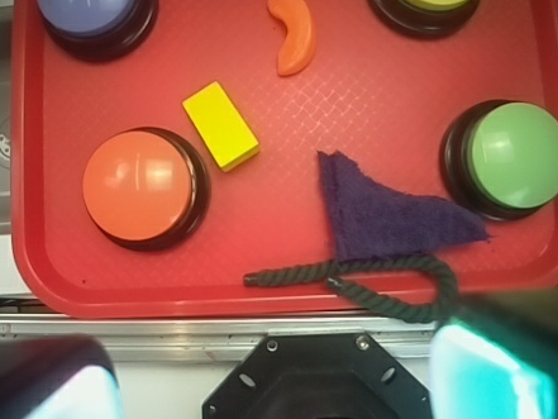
1. Locate a small glossy orange crescent and estimate the distance from the camera (centimeters). Return JSON.
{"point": [294, 32], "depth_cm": 30}
2. Depth estimate for pixel (129, 58), please. (Unit: centimeters) A rough figure will do. Return JSON.
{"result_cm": 31}
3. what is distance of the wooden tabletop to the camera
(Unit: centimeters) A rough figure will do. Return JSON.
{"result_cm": null}
4. Give me the depth of the yellow block. (Unit: centimeters) A rough figure will do. Return JSON.
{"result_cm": 30}
